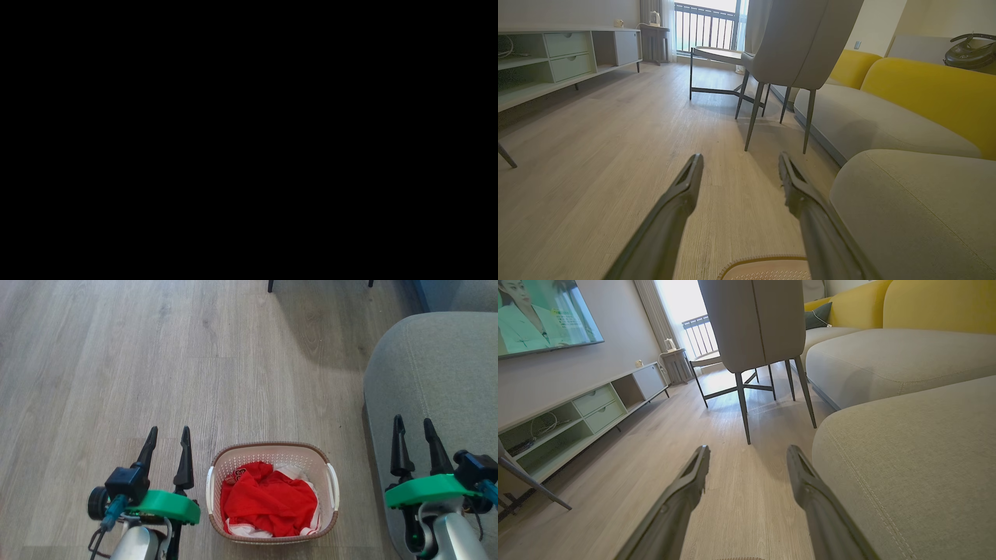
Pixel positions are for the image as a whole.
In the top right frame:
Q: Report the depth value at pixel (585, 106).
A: approx. 135.8cm
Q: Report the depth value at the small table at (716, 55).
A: approx. 142.1cm
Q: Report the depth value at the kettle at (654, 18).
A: approx. 282.2cm
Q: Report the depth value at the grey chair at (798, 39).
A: approx. 87.1cm
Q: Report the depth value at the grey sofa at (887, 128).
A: approx. 84.1cm
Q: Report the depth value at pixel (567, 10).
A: approx. 157.0cm
